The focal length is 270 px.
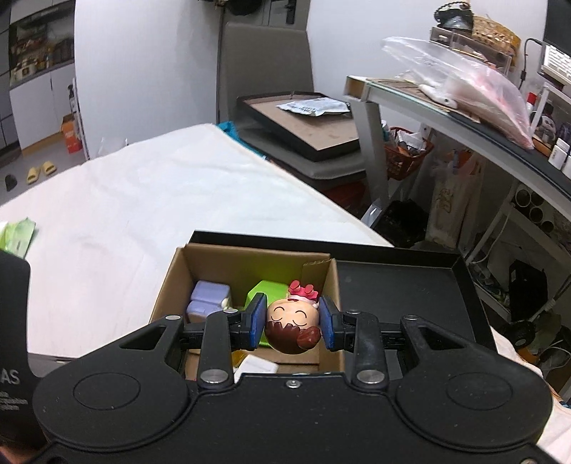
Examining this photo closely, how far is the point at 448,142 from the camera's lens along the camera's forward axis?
2.100 ft

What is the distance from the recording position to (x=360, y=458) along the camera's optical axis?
33mm

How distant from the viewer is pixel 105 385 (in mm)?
43

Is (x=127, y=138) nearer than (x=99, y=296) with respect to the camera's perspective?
No

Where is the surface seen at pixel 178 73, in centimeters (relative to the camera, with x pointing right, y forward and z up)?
(-68.9, 127.0, 96.9)

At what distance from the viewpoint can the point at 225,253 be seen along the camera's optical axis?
9.78 inches

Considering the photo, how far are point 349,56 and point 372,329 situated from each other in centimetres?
101.2

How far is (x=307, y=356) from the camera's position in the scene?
10.11 inches

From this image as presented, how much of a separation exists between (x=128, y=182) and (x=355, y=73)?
825 mm

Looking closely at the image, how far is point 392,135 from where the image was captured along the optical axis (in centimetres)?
58.0

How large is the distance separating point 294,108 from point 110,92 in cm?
113.6

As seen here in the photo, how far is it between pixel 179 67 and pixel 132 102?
13.68 inches

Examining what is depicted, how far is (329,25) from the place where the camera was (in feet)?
2.579

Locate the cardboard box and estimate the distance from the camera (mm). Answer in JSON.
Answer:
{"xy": [171, 282], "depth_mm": 218}

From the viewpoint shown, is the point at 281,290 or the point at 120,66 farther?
the point at 120,66

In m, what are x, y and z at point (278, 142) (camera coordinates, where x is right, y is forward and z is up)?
(-0.041, 0.717, 0.261)

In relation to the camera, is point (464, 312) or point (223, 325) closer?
point (223, 325)

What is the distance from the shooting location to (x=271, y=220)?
16.74 inches
